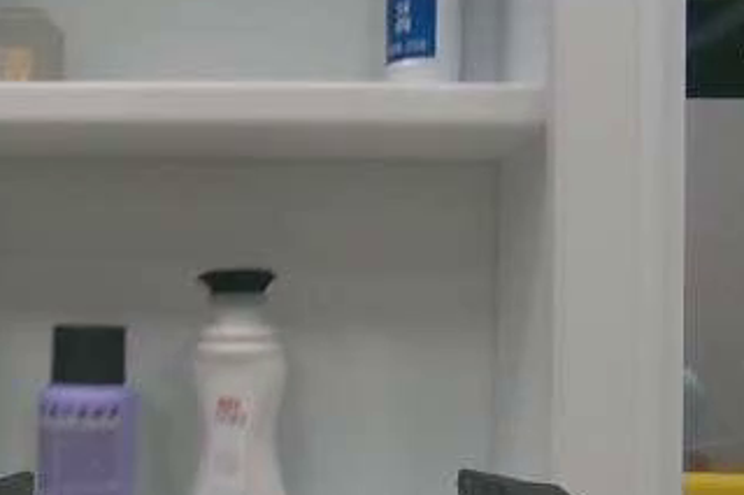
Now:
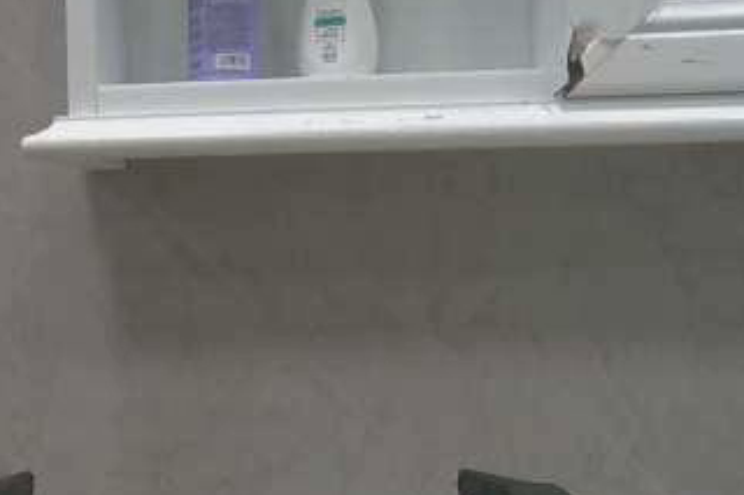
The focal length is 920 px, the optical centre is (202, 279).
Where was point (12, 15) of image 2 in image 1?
out of view
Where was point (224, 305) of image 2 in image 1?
out of view
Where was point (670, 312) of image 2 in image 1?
out of view
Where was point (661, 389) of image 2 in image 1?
out of view
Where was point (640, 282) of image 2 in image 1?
out of view
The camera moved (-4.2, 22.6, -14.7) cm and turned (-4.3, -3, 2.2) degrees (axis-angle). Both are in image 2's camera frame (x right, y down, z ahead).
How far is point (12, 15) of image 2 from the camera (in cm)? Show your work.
In image 1: out of view, so can't triangulate
Estimated depth ≈ 63.6 cm
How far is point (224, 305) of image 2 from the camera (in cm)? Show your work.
In image 1: out of view, so can't triangulate
Estimated depth ≈ 62.3 cm
